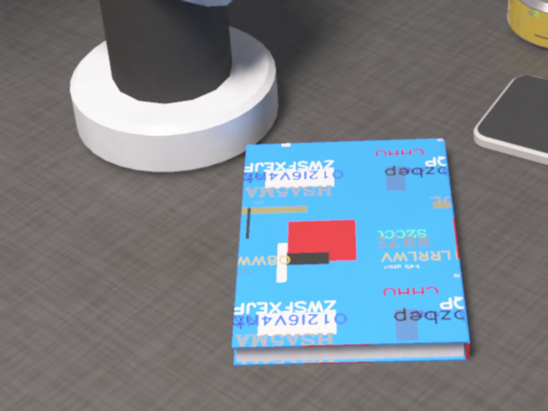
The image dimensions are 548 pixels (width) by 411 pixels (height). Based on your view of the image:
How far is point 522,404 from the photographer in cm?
64.8

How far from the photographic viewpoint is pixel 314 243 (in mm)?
731

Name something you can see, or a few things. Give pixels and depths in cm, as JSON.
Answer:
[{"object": "book", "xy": [348, 255], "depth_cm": 72.2}]

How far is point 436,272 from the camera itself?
707 mm

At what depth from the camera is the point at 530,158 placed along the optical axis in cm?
79.7

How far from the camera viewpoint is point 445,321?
67.7 centimetres

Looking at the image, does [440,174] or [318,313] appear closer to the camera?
[318,313]

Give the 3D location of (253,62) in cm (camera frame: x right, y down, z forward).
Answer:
(-1.3, -8.9, 83.8)

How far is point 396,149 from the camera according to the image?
2.607 ft

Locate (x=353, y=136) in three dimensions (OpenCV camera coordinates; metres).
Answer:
(0.049, -0.043, 0.830)

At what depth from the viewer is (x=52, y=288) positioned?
2.413 feet

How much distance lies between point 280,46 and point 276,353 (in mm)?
303

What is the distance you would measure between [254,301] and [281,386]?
52mm

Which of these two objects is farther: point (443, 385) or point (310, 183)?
point (310, 183)

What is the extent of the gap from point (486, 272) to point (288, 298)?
0.364 feet

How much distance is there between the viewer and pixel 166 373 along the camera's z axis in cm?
67.9

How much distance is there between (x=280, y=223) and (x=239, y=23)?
243 mm
